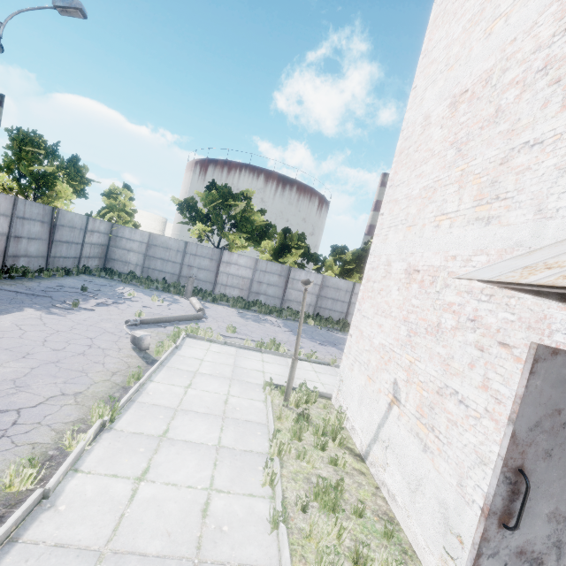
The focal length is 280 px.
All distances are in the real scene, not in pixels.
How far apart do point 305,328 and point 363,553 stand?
14839 mm

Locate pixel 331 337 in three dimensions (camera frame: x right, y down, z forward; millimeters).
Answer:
(2983, 3366, 17516)

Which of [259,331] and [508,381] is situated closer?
[508,381]

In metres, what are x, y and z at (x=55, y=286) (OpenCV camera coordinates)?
(-10.82, 0.19, 13.45)

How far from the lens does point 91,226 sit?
1952cm

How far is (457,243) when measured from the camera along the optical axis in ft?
15.2

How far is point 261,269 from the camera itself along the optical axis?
2372cm

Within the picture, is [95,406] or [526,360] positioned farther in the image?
[95,406]

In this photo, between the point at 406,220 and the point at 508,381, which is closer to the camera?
the point at 508,381

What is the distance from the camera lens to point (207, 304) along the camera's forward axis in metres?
18.4

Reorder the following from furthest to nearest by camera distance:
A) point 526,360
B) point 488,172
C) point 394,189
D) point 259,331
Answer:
point 259,331, point 394,189, point 488,172, point 526,360

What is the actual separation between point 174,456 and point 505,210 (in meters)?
6.25

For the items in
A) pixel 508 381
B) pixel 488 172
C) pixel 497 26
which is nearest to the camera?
pixel 508 381

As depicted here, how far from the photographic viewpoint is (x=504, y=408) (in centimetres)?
324

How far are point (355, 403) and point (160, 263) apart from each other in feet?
66.4

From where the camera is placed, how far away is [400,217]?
679cm

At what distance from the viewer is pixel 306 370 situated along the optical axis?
1038 cm

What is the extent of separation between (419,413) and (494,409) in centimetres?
141

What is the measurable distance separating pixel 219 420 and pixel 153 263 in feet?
64.1

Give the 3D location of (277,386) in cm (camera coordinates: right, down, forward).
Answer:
(-17, 300, 824)

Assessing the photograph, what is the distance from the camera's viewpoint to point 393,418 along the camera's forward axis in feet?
17.2

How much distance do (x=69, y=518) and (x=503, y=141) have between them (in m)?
7.60

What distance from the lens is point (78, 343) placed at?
26.4 ft
